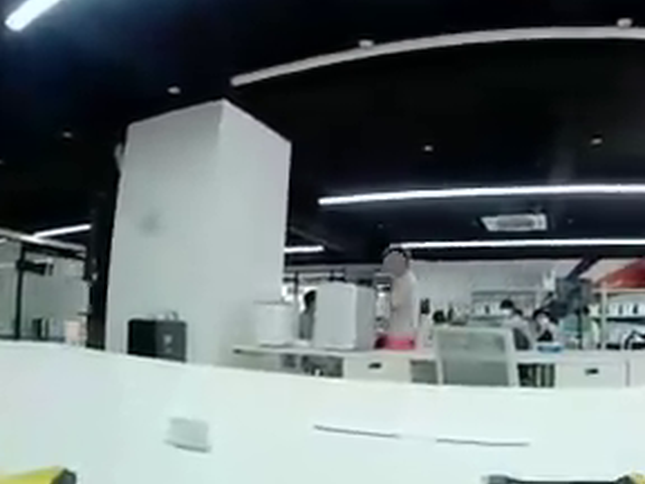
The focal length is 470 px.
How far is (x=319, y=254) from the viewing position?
5.598 meters

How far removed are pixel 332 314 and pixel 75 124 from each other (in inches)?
120.07

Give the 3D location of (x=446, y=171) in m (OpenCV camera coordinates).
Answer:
(1.319, -0.765, 4.893)

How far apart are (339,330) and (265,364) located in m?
0.624

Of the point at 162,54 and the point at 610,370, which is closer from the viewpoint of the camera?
the point at 610,370

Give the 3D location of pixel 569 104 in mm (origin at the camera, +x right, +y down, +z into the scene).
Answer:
(2022, -1177, 3411)

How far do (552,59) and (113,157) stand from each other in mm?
4024

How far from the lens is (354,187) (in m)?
5.406

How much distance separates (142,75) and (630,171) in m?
4.817

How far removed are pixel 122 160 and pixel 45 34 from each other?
1.520 m

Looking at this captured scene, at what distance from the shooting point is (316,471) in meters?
0.427

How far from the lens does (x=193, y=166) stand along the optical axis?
11.413 ft

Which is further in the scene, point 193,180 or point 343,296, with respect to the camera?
point 193,180

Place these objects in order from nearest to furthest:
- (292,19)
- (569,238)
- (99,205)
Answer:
(292,19) → (99,205) → (569,238)

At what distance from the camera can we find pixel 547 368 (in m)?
2.236

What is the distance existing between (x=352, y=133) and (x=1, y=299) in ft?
15.627

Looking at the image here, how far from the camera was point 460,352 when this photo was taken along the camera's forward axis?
2198 mm

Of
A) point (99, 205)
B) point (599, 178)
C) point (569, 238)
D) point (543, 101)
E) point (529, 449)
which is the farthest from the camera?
point (569, 238)

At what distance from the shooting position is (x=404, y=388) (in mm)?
1102

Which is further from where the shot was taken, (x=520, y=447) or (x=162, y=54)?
(x=162, y=54)

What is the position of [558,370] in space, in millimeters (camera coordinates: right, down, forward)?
(1234, 660, 2182)

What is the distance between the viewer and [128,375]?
1069 millimetres

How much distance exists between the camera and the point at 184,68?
3.284 meters
